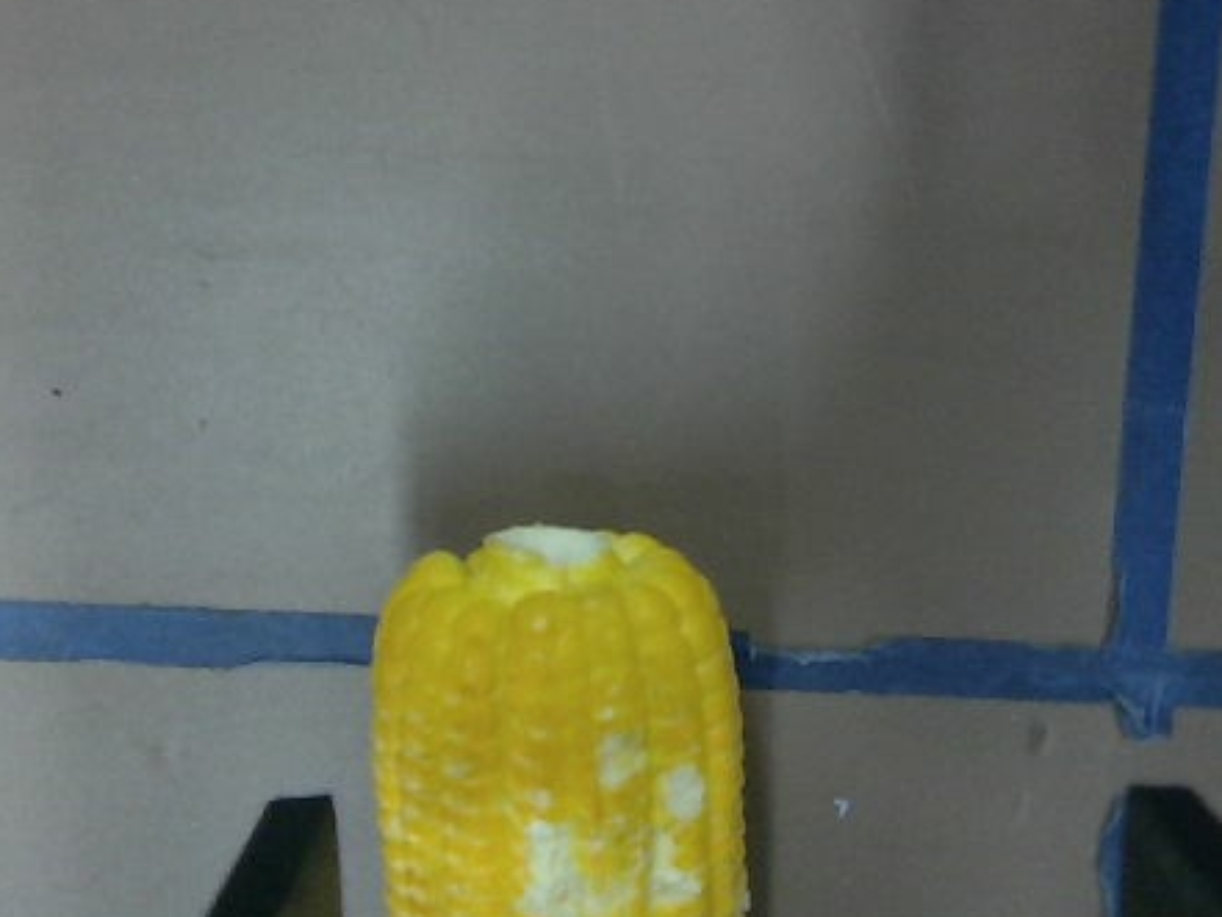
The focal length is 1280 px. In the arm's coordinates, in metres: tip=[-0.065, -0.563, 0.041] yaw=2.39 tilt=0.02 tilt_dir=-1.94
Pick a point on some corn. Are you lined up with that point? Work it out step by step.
Corn: pixel (552, 674)
Going straight down, the gripper lands at: (717, 808)
Gap right in the picture ~ -0.020 m
Gap up in the picture ~ 0.020 m
Picture right, in the arm's axes = (cos(yaw), sin(yaw)) = (cos(2.39), sin(2.39)) = (-0.731, 0.683)
Picture up, in the arm's axes = (-sin(yaw), cos(yaw)) = (-0.683, -0.731)
Move = gap right * picture right + gap up * picture up = -0.020 * (-0.731, 0.683) + 0.020 * (-0.683, -0.731) = (0.001, -0.028) m
New position = tip + move = (-0.065, -0.563) + (0.001, -0.028) = (-0.064, -0.591) m
Length of the move = sqrt(0.001**2 + (-0.028)**2) = 0.028 m
Lined up (within 0.02 m)? 0.028 >= 0.02, so no
